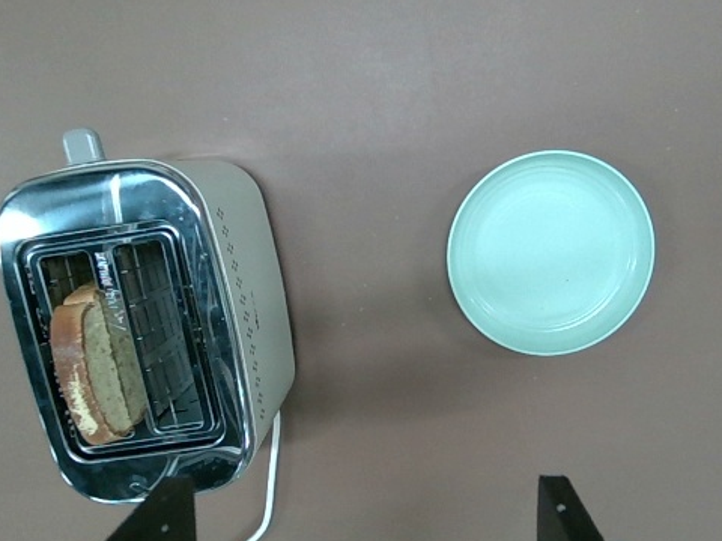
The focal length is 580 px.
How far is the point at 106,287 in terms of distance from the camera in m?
0.417

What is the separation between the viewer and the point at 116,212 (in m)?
0.404

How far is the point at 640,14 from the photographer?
0.519m

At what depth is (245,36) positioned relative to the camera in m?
0.552

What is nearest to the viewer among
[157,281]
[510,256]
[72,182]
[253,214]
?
[72,182]

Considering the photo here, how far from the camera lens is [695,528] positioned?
1.989 ft

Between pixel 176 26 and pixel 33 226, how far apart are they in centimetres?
25.1

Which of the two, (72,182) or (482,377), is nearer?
(72,182)

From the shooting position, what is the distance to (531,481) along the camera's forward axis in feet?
2.004

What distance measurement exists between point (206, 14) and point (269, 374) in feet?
1.109

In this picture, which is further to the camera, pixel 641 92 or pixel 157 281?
pixel 641 92

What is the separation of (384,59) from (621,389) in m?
0.409

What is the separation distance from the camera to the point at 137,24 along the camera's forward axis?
558mm

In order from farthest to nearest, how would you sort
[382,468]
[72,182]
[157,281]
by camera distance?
1. [382,468]
2. [157,281]
3. [72,182]

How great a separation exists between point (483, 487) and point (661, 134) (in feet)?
1.326

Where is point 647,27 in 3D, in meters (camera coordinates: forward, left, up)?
(0.520, -0.267, 0.227)

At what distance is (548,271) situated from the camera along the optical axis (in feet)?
1.853

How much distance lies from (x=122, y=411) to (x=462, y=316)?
321 millimetres

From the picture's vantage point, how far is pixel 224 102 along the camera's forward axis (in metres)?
0.565

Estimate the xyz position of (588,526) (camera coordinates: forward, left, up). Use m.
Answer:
(0.118, -0.048, -0.054)

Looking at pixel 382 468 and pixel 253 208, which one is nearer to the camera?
pixel 253 208

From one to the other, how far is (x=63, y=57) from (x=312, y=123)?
24.2 cm

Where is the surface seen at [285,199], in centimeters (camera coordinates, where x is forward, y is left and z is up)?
(57.7, 7.3, 7.0)
